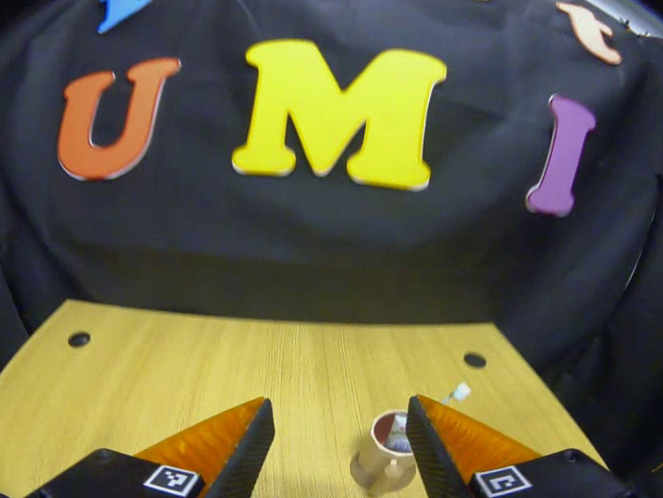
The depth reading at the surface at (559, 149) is 369 mm.
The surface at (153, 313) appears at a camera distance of 502 mm.
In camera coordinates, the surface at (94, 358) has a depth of 375 mm.
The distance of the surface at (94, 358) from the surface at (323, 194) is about 487 mm.
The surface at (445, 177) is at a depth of 394 mm.
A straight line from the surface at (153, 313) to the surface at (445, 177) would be 563 mm long.
